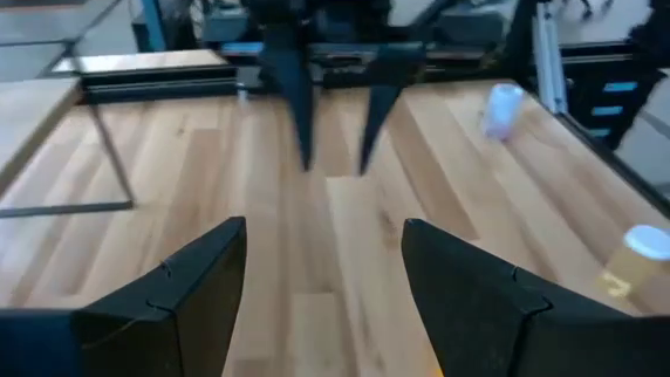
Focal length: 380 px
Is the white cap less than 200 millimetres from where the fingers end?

No

